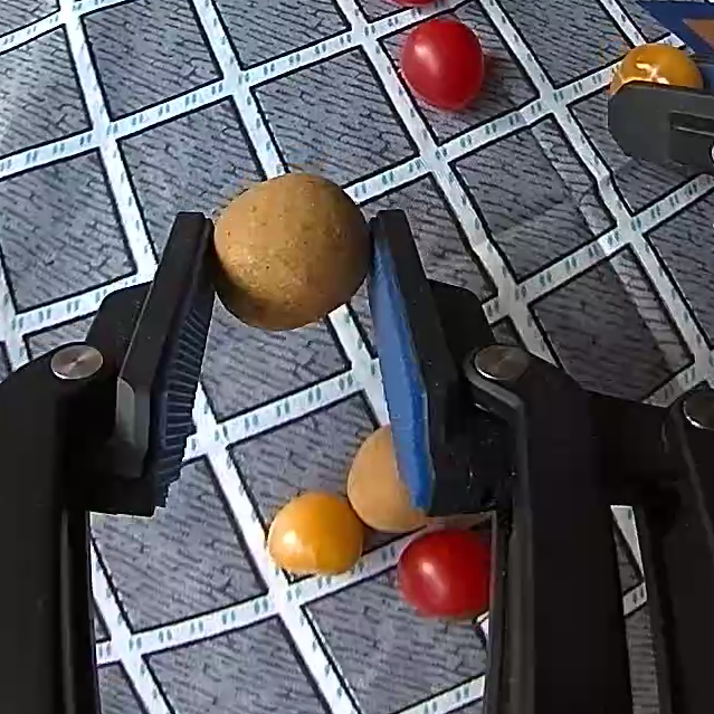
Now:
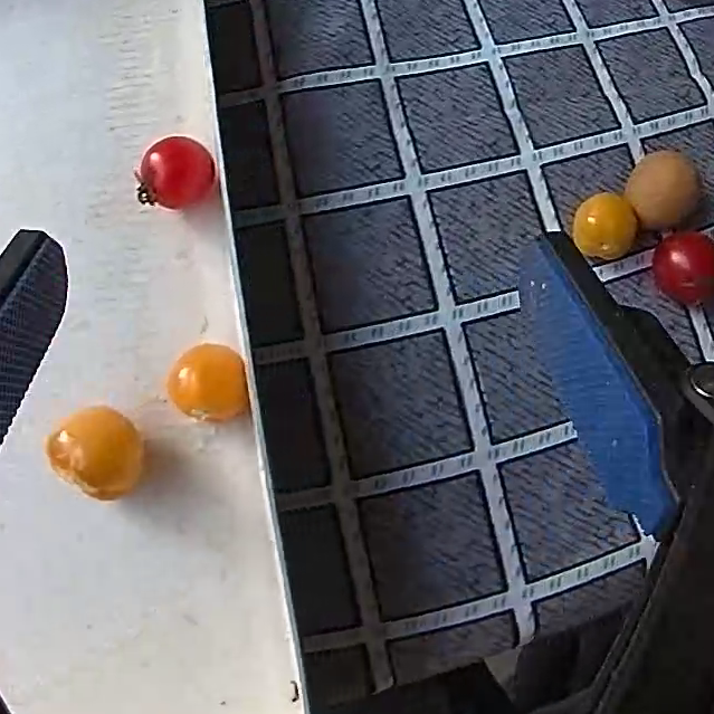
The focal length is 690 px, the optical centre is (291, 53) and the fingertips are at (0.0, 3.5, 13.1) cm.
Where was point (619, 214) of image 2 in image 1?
[334, 530]
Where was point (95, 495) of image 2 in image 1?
out of view
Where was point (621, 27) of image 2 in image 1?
[356, 191]
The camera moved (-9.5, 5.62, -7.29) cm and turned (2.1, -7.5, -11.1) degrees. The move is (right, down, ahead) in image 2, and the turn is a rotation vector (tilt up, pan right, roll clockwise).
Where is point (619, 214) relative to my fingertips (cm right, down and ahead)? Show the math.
Match in image 1: (334, 530)
Lens distortion: too large to triangulate
Depth by eye ≈ 18.4 cm
Right of the camera ≈ 9.7 cm
Down from the camera ≈ 4.8 cm
Offset = (right, down, depth) - fingertips = (9.7, 4.8, 18.4) - (0.0, 3.5, 13.1) = (9.7, 1.3, 5.3) cm
Between the fingers? no
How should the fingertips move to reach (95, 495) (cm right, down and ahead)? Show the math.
Match in image 1: out of view, so can't triangulate
Depth by eye ≈ 14.2 cm
Right of the camera ≈ -4.9 cm
Down from the camera ≈ 11.1 cm
Offset = (right, down, depth) - fingertips = (-4.9, 11.1, 14.2) - (0.0, 3.5, 13.1) = (-4.9, 7.6, 1.1) cm
Between the fingers? no
